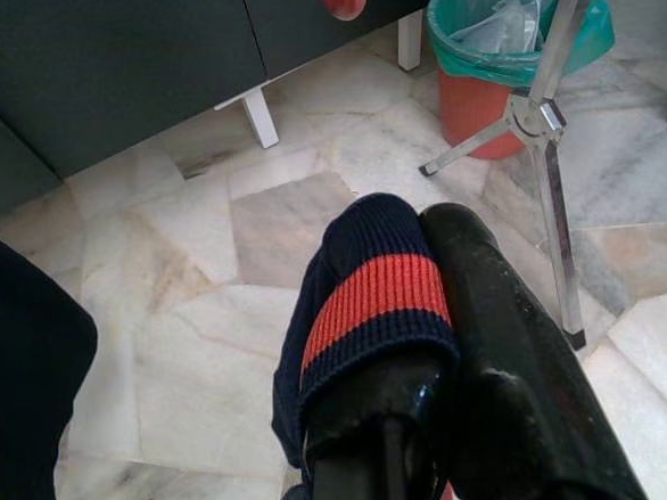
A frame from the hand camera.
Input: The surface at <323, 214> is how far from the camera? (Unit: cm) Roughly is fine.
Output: 86 cm
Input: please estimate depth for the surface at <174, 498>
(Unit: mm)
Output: 652 mm
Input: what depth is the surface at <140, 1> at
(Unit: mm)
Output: 569 mm
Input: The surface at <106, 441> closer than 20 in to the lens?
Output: no
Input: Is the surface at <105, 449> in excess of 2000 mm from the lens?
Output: no
